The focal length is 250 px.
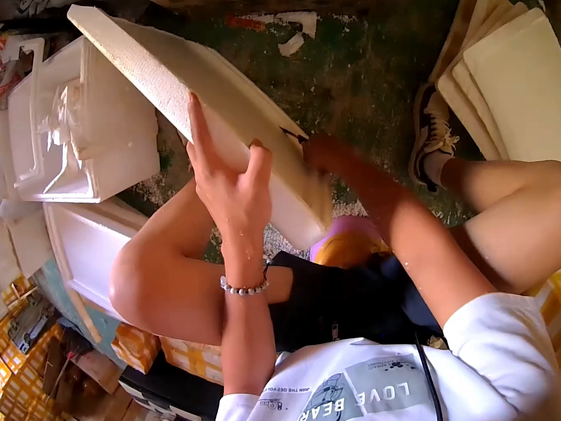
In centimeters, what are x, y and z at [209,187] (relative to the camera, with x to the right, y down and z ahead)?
(-7.7, -2.5, 26.7)

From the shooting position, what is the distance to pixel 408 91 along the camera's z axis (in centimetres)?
56.9

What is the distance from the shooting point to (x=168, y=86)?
0.819ft

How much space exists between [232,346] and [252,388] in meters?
0.077

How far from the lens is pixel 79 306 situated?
882mm

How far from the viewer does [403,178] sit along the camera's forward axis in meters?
0.667

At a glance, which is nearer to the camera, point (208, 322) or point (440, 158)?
point (208, 322)

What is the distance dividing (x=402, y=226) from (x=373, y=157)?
0.413 m

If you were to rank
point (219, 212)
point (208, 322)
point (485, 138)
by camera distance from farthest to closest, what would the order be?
point (485, 138), point (208, 322), point (219, 212)

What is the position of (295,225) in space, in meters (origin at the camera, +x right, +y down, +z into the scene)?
(0.018, 0.018, 0.294)

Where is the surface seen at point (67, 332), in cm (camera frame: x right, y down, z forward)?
(-209.9, 115.4, 157.8)

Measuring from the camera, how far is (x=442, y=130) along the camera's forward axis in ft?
1.656

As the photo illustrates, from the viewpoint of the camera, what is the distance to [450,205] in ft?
2.147

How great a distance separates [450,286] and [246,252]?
0.779 feet

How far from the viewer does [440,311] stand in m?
0.223

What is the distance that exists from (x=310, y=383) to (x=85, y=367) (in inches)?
107.21

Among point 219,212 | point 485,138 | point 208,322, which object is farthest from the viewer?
point 485,138

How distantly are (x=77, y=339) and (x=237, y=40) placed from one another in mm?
2728

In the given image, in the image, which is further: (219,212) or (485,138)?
(485,138)

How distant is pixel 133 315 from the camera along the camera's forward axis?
0.896 ft

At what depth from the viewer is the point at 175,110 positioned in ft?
0.858

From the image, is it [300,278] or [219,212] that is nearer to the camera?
[219,212]

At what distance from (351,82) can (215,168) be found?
50.9cm
